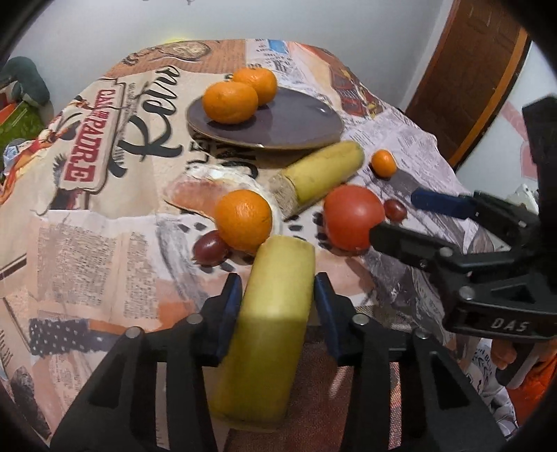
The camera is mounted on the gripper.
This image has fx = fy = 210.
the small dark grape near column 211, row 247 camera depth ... 13.2 centimeters
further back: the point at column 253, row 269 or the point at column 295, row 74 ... the point at column 295, row 74
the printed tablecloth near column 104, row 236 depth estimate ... 13.1 centimeters
